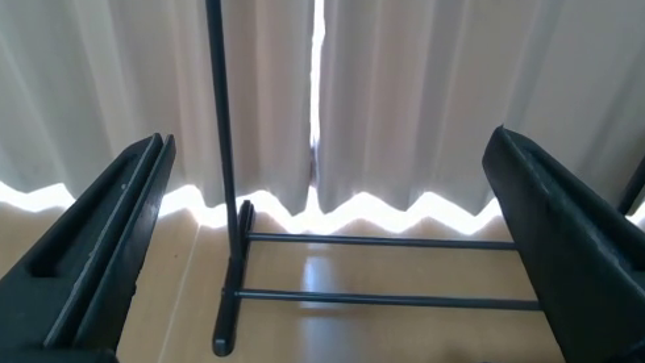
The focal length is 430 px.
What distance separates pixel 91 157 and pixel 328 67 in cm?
63.1

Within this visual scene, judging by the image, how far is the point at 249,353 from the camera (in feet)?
2.671

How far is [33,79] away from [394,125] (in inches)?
31.09

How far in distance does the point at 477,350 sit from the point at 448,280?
162mm

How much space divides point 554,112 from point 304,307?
67.4 centimetres

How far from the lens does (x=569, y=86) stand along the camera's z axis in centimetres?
90.1

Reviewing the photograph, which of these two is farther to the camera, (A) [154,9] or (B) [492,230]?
(B) [492,230]

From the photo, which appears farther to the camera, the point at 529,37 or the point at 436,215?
the point at 436,215

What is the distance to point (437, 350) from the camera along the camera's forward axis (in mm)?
841

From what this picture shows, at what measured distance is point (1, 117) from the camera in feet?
3.085

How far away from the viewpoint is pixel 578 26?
82.1 cm

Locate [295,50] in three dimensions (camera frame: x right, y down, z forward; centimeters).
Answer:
(-5.5, -26.1, 83.9)

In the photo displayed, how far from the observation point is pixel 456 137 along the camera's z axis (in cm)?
98.2

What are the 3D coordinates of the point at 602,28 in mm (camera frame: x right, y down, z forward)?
(523, -289, 821)

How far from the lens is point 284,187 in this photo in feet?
3.483

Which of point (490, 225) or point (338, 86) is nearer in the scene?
point (338, 86)

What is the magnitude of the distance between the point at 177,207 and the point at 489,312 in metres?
0.766

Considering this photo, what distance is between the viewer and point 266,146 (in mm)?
1018

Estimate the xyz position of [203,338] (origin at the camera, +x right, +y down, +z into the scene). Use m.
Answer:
(-0.232, 0.304, 0.828)

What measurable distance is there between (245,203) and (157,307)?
0.329 metres

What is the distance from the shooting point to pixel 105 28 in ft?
2.629
